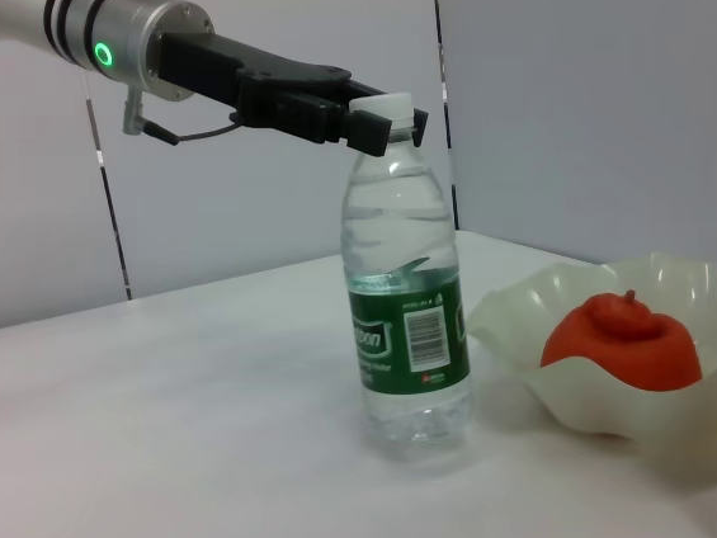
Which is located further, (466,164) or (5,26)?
(466,164)

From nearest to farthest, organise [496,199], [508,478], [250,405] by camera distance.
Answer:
[508,478] < [250,405] < [496,199]

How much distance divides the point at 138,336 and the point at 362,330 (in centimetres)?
34.2

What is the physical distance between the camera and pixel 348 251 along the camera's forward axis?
41.9 cm

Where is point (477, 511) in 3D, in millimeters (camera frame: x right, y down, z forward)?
(57, 117, 371)

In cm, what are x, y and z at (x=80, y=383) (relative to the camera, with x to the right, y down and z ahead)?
(-21.5, 8.9, 60.4)

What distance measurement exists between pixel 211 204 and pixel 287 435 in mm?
442

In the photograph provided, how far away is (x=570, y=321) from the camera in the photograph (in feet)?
1.45

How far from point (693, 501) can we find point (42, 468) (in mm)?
364

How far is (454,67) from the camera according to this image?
895mm

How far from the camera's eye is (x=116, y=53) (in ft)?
1.41

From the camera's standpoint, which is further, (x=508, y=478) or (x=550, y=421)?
(x=550, y=421)

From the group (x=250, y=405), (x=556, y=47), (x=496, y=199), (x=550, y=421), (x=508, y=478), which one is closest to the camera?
(x=508, y=478)

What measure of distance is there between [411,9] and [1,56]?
1.437ft

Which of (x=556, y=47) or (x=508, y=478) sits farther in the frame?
(x=556, y=47)

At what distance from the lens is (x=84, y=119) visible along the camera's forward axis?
0.80m

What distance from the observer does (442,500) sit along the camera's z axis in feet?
1.26

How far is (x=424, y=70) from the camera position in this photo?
2.973 ft

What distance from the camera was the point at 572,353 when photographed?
42.5cm

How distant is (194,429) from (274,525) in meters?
0.14

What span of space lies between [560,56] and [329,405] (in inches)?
16.72

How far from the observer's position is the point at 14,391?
1.983 ft

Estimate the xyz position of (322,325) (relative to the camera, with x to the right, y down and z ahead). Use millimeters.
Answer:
(-31, 49, 669)
